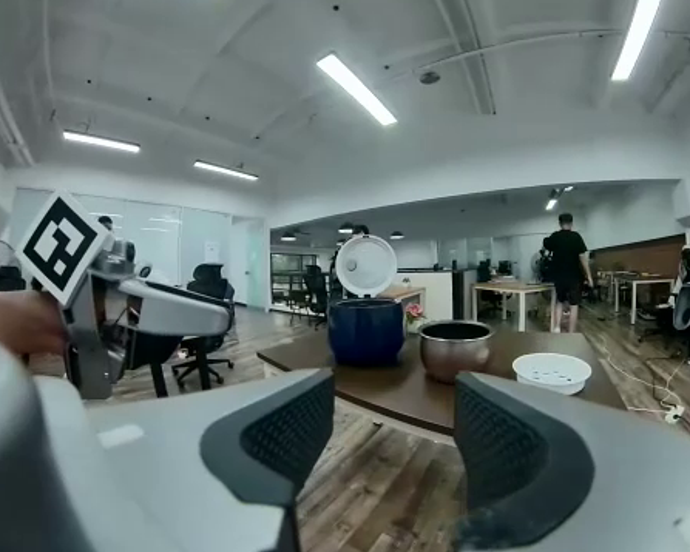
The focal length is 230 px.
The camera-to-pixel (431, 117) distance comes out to 3.14m.
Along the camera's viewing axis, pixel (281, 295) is 6.17m out.
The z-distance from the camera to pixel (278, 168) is 5.76m.
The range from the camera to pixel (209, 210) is 4.98m.
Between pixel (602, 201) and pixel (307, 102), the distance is 6.52m.
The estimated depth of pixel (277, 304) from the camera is 6.17m.
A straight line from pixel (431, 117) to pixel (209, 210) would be 4.95m long.
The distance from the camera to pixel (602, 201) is 3.15m.
